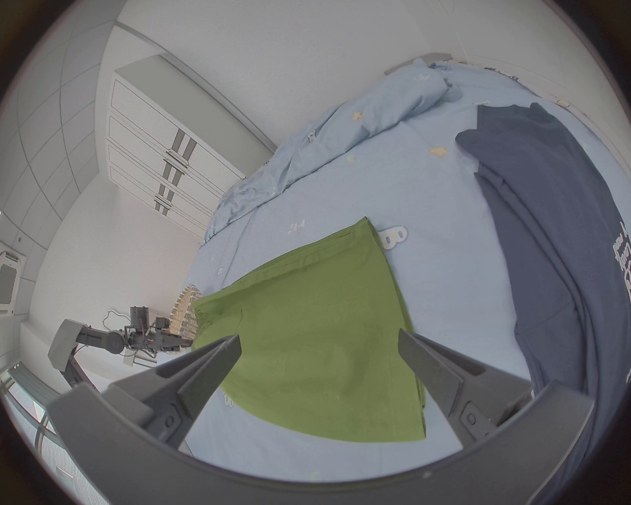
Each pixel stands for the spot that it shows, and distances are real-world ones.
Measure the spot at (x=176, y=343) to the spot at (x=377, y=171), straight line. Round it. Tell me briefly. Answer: About 64 centimeters, straight-line.
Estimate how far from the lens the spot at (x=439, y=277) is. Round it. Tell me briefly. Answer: That's 16 centimeters.
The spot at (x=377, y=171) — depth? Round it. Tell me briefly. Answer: Depth: 32 centimeters.
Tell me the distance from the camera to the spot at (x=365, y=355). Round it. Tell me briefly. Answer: I'd say 17 centimeters.
